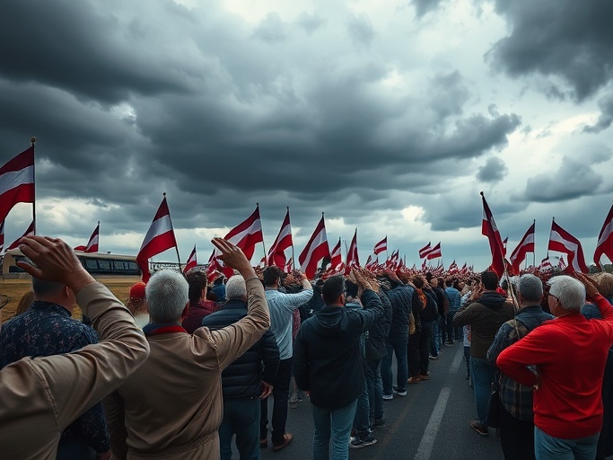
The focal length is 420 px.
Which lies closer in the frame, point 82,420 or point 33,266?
point 33,266

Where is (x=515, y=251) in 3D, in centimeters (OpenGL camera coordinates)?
(500, -51, -961)

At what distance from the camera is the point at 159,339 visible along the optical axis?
8.70 ft

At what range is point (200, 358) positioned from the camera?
2.58 meters

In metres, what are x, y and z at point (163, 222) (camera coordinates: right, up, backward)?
(-2.18, 0.11, -6.69)

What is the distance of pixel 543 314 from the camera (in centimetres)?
378

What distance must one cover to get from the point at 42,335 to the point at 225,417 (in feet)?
6.12

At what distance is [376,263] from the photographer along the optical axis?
18.5 meters

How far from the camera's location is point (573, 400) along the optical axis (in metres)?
3.06

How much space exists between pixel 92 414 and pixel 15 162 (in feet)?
10.0

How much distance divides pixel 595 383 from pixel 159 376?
323 centimetres

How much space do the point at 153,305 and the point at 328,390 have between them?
2269 millimetres

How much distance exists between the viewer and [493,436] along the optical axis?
5.58 meters

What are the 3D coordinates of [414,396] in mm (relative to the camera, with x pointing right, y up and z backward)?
(1962, -3025, -7460)

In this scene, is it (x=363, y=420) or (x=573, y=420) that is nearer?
(x=573, y=420)

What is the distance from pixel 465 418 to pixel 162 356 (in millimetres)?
5337

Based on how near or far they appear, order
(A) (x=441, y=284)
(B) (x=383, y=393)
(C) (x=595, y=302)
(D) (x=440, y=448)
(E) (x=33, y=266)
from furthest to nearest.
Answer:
1. (A) (x=441, y=284)
2. (B) (x=383, y=393)
3. (D) (x=440, y=448)
4. (C) (x=595, y=302)
5. (E) (x=33, y=266)

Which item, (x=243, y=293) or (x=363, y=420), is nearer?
(x=243, y=293)

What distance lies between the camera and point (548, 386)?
3134 mm

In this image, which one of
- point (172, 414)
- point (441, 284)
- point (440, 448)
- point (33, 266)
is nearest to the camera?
point (33, 266)

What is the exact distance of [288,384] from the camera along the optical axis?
576 cm

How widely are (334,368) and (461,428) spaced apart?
286cm

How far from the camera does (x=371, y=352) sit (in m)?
6.27
